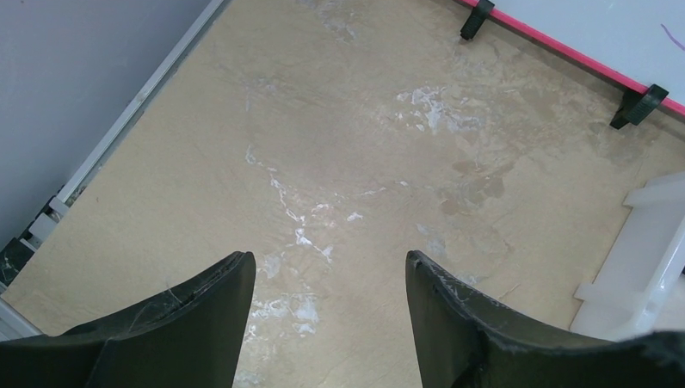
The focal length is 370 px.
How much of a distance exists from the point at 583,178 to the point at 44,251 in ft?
1.58

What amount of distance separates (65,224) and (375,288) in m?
0.28

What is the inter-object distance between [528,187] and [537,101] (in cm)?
7.8

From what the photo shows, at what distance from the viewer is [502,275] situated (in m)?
0.31

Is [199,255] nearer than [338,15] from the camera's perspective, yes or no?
Yes

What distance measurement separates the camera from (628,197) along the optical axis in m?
0.30

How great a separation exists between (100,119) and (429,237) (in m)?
0.34

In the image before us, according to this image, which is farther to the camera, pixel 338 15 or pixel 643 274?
pixel 338 15

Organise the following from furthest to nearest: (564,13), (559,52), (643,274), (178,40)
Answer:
1. (178,40)
2. (559,52)
3. (564,13)
4. (643,274)

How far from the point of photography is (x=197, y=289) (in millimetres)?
98

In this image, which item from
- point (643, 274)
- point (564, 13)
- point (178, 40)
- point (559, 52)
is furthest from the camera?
point (178, 40)

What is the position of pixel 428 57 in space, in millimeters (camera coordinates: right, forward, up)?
(78, 337, 125)

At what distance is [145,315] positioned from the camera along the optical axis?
8.0 cm

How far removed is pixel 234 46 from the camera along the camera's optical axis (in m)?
0.35

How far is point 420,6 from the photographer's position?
345mm

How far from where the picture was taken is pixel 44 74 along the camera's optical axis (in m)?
0.30

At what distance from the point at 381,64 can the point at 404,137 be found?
71 millimetres

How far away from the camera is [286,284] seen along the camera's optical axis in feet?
1.03

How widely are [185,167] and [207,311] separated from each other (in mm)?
268

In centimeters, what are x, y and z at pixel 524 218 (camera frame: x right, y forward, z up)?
(15.5, 31.1, -2.1)

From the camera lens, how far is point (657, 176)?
1.018 ft

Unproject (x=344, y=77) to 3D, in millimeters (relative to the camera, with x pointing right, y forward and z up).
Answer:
(2, 339, 106)
